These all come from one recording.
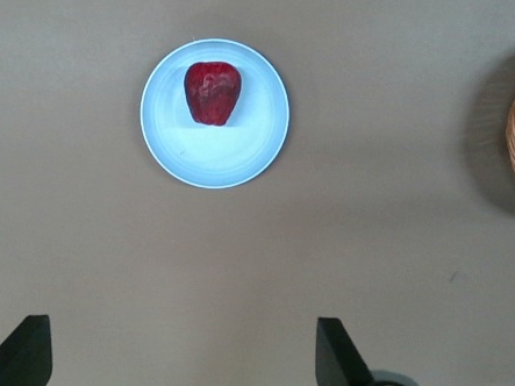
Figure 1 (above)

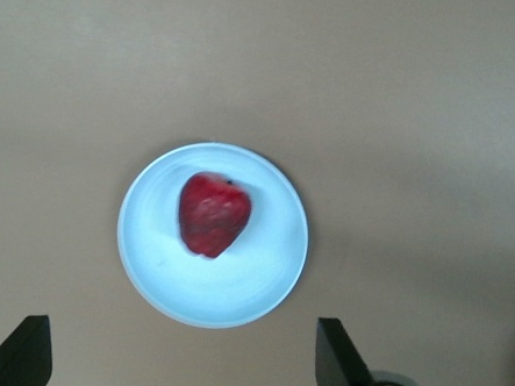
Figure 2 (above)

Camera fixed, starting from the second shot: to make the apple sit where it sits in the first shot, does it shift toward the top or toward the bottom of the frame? toward the top
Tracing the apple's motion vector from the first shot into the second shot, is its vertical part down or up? down
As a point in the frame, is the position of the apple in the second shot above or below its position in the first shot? below
